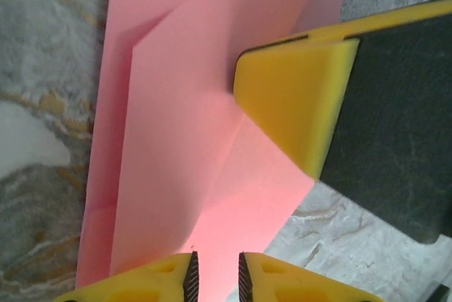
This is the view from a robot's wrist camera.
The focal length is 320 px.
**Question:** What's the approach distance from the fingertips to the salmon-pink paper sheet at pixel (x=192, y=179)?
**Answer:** Approximately 0.8 inches.

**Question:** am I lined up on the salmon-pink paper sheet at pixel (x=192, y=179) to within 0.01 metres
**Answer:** Nope.

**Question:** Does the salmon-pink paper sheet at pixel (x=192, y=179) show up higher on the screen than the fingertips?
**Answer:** Yep.

